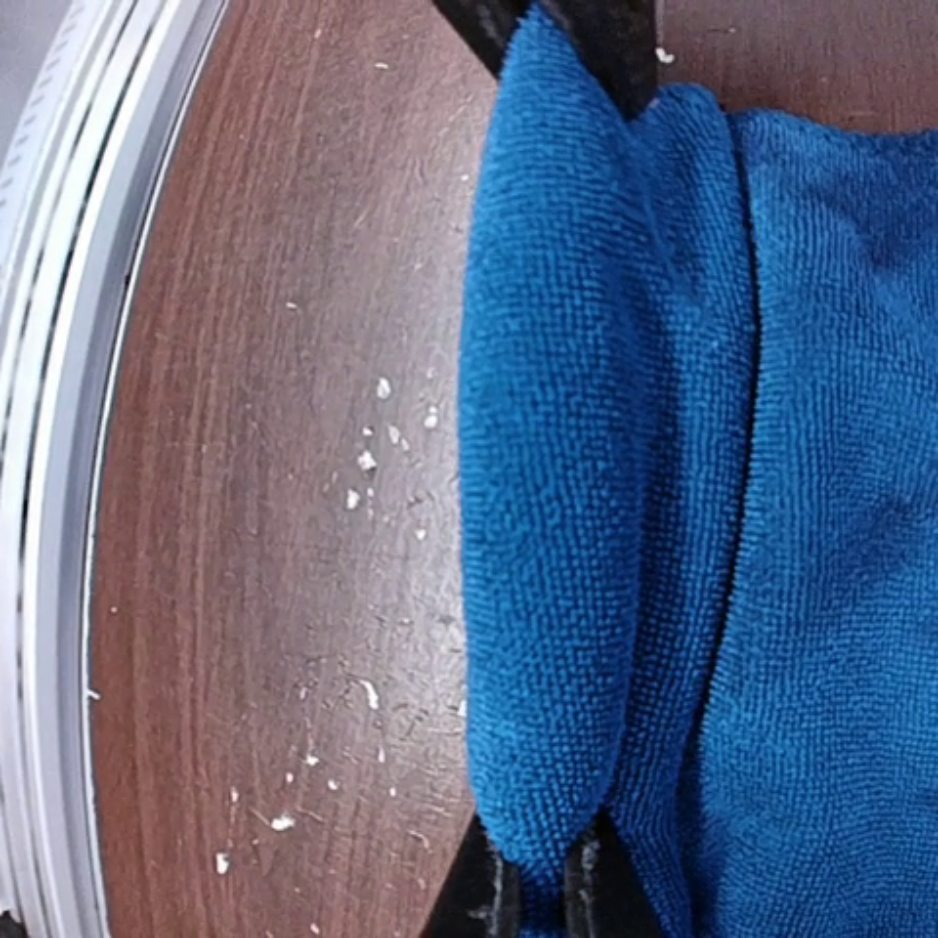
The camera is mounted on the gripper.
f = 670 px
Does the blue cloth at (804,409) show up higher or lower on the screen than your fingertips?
Higher.

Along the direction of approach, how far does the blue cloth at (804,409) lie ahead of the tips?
Around 1.9 centimeters.

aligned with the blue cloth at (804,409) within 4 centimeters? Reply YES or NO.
NO.

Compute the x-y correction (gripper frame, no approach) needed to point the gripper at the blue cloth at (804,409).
Right: 3.5 centimeters, up: 6.0 centimeters.

